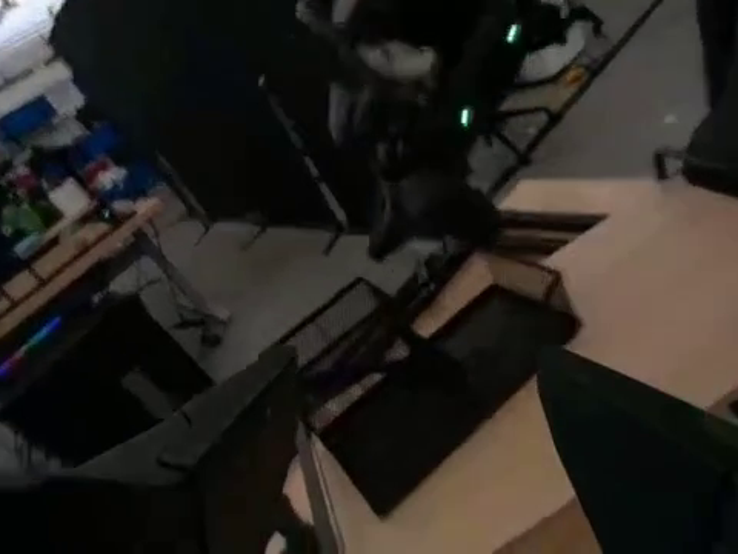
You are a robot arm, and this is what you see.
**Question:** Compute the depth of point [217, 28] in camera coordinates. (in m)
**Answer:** 2.152

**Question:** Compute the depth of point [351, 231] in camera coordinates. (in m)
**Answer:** 2.759

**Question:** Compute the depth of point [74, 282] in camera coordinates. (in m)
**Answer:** 2.223

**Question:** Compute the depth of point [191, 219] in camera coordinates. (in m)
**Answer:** 3.898

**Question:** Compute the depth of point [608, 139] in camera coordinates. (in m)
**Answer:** 2.308

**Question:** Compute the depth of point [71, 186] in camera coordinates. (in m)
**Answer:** 2.340

